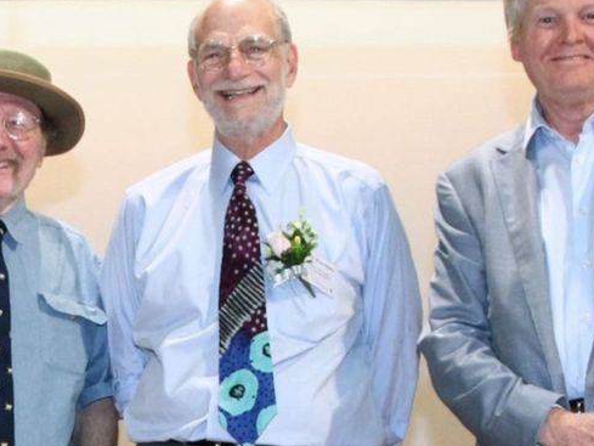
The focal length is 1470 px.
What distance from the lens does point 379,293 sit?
3493 millimetres

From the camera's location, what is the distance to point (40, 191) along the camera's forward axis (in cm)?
471

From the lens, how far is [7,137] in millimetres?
3518

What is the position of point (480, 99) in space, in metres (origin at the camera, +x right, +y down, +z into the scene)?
(0.59, -0.40, 4.73)

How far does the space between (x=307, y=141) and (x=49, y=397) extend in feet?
5.23

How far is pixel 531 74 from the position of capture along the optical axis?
3325 millimetres

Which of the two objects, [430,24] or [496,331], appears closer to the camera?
[496,331]

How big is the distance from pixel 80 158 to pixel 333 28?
35.9 inches

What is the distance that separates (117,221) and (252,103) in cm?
47

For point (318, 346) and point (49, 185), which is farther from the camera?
point (49, 185)

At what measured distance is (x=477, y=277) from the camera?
129 inches

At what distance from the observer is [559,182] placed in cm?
327

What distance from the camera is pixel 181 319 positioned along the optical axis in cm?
341

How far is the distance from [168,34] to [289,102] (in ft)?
1.46

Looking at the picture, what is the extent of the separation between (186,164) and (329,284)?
1.74 ft

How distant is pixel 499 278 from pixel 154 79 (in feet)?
6.03

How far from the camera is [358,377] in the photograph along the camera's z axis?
3392 mm

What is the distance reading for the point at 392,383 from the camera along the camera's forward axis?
3482mm

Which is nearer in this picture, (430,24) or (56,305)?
(56,305)

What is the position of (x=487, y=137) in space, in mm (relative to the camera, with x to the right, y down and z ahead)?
(611, -272, 4720)

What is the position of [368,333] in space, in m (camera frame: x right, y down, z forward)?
(0.17, 0.26, 3.51)
